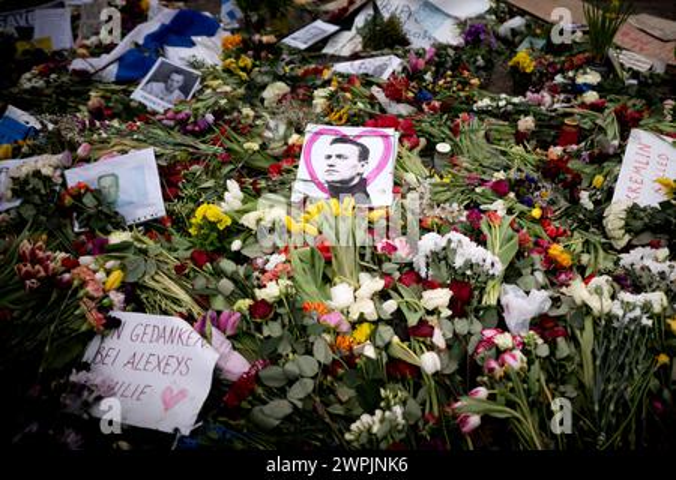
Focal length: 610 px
What depth would a depth sensor at the camera report for the handwritten note @ (155, 371)? 1.41 meters
Hey, how wide's the handwritten note @ (155, 371)? 0.29 meters
